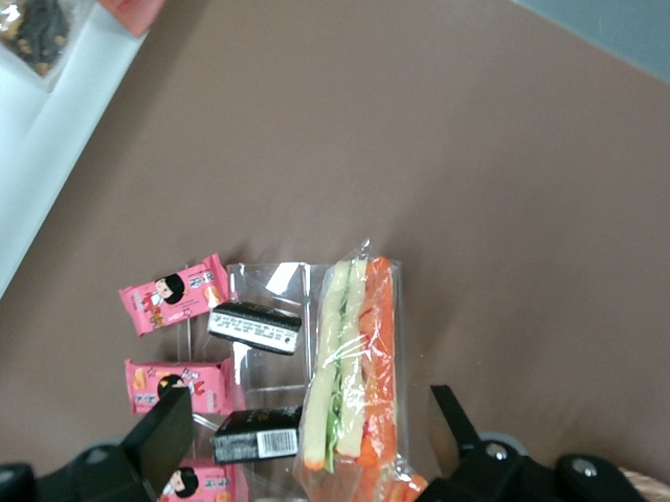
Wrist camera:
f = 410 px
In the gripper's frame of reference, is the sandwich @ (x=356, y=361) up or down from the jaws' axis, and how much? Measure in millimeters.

It's 26 mm down.

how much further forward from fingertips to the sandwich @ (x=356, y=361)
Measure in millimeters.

Approximately 89 mm.

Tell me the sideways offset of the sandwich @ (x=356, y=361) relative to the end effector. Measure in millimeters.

My estimate is 20 mm to the right.

